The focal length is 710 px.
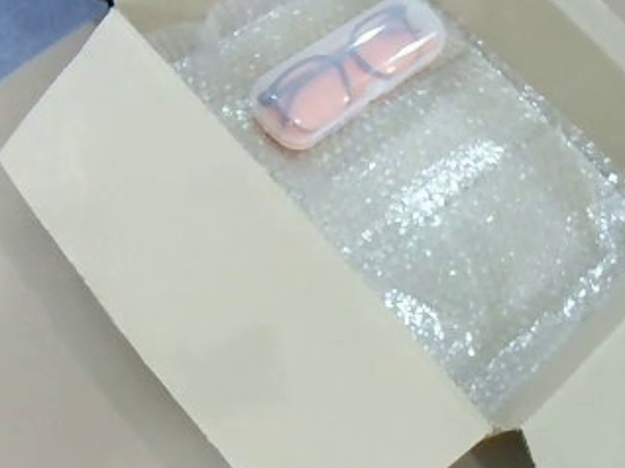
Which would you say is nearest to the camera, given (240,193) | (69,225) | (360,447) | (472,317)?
(360,447)

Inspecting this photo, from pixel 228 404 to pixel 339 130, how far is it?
0.220 meters

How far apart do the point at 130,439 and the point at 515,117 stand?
369 millimetres

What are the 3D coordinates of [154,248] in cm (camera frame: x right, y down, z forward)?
(-9.3, 0.8, 41.1)

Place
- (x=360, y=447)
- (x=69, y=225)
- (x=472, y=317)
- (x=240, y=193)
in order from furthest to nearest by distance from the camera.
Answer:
(x=472, y=317) > (x=69, y=225) > (x=240, y=193) > (x=360, y=447)

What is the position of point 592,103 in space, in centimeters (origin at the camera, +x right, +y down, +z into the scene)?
(20.8, -10.2, 50.3)

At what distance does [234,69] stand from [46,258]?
19.0 cm

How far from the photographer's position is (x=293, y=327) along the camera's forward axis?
382mm

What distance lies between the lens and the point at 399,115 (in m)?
0.526

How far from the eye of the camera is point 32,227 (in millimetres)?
471

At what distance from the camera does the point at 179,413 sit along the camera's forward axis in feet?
1.427

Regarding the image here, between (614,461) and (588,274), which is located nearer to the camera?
(614,461)

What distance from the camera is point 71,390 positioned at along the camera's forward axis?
43.2 centimetres

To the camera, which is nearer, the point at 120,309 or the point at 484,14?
the point at 120,309

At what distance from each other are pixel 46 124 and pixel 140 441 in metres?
0.211

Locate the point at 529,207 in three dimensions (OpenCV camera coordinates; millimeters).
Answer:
(159, -21, 510)

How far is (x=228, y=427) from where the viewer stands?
0.391 m

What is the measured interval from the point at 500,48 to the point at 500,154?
0.305ft

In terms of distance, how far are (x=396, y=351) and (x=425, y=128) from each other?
215 millimetres

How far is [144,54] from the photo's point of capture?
421 millimetres

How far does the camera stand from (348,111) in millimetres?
508

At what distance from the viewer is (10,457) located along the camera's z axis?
410mm

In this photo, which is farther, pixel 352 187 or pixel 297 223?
pixel 352 187
